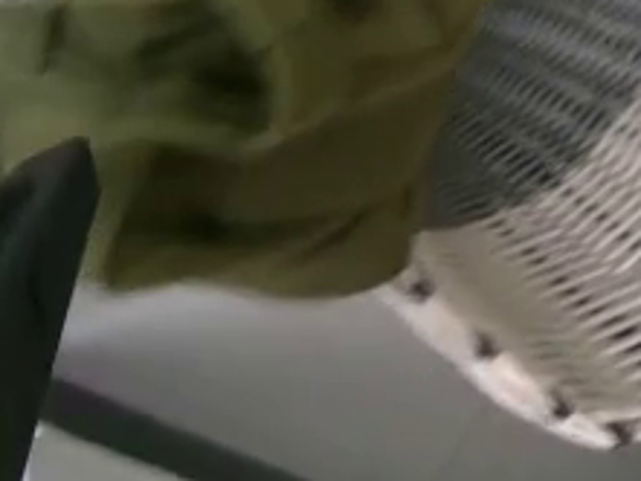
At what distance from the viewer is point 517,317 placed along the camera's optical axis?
35.8 cm

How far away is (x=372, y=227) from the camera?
0.258 metres

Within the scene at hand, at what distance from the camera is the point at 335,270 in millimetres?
258

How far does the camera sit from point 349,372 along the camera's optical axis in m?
0.800

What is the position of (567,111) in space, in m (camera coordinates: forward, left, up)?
(0.456, -0.122, 0.064)

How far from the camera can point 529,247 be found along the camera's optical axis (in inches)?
15.98

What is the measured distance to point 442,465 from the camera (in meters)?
0.873

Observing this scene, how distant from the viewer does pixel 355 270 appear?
0.850 feet

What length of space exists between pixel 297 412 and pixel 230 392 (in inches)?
2.53

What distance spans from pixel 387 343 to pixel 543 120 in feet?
1.240

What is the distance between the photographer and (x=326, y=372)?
793 millimetres

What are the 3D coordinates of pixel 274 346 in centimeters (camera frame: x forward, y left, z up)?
(76.7, 3.7, -8.5)

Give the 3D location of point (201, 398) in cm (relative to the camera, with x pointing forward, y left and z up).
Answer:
(75.9, 9.3, -12.4)

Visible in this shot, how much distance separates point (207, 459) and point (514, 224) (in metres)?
0.438

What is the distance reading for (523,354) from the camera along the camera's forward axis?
1.068 ft
